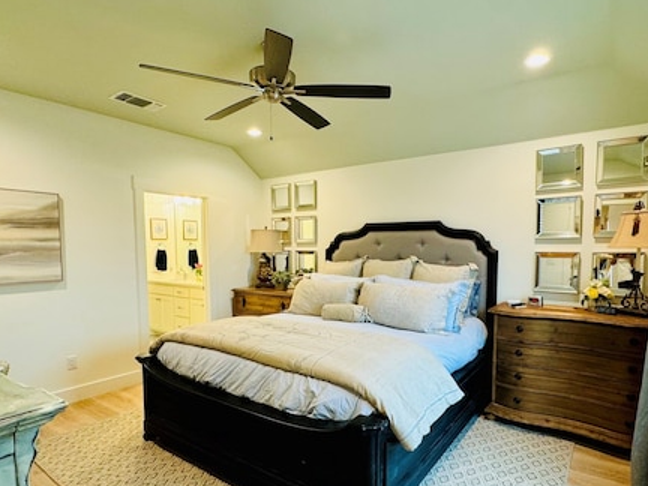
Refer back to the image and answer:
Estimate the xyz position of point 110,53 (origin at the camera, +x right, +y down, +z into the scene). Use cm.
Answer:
(-143, -126, 281)

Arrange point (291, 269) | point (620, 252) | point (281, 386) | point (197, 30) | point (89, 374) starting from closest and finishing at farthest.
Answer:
point (281, 386)
point (197, 30)
point (620, 252)
point (89, 374)
point (291, 269)

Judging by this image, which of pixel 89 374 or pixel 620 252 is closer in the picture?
pixel 620 252

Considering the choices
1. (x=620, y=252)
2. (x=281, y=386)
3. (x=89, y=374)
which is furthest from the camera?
(x=89, y=374)

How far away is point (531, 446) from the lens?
8.34ft

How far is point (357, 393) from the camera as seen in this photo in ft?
5.88

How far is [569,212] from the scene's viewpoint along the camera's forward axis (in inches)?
124

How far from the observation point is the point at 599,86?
2.76 meters

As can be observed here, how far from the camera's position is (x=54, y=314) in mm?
3511

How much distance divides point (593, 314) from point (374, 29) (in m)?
2.47

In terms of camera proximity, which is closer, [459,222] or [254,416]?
[254,416]

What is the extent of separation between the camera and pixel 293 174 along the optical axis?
4987 mm

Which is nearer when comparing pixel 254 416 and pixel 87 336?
pixel 254 416

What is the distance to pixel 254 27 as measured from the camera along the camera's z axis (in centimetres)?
242

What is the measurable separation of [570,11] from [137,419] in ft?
13.4

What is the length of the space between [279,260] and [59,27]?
10.4 feet

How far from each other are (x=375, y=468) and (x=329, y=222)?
3.26 metres

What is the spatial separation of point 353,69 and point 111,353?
136 inches

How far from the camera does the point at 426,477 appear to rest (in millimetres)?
2228

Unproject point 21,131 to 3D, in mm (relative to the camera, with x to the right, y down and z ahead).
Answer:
(-2465, -895, 3410)

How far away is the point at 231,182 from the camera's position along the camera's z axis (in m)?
4.94

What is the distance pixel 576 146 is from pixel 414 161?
4.75 feet

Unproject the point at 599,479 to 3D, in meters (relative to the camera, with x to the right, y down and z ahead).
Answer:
(1.70, 1.45, 2.14)
